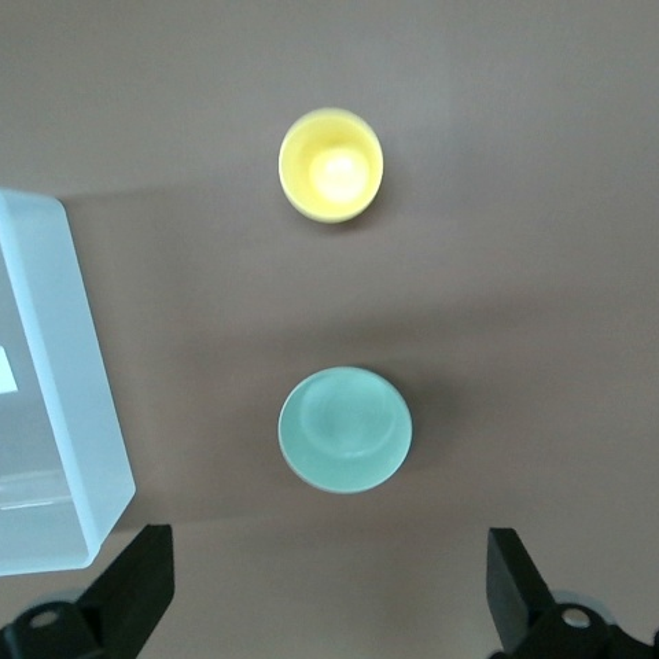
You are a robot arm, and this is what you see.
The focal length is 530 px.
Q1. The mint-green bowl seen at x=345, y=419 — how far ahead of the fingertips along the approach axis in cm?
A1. 35.4 cm.

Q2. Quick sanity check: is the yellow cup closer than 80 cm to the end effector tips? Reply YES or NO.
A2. YES.

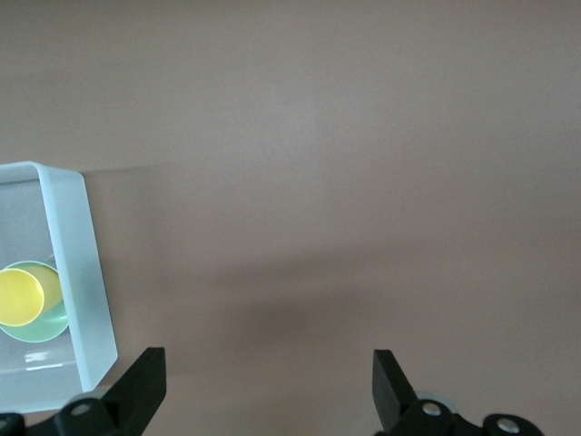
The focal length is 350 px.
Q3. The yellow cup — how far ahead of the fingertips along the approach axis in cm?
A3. 29.0 cm.

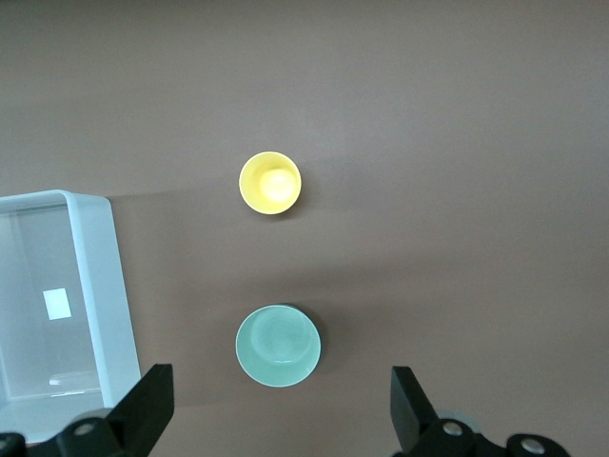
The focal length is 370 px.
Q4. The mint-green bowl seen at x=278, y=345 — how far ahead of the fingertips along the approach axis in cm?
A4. 38.5 cm.

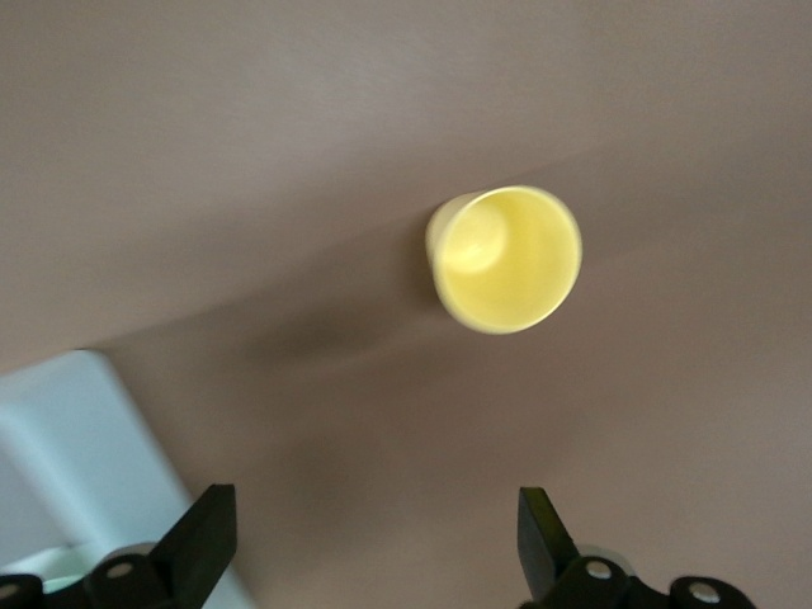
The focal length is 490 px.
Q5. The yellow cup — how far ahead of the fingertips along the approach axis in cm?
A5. 18.2 cm.

